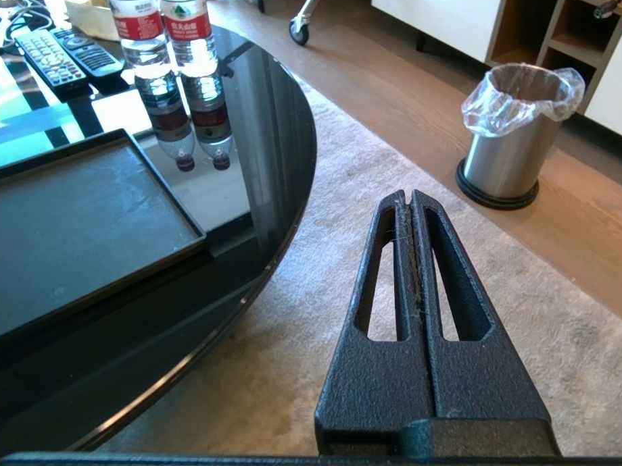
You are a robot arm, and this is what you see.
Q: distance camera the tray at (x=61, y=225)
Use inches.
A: ~17.3 in
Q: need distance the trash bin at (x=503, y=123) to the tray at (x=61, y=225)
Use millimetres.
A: ~811 mm
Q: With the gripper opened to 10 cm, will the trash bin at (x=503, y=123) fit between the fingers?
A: no
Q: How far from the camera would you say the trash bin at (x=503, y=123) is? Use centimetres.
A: ~94.7 cm
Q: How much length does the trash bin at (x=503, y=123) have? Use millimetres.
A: ~361 mm
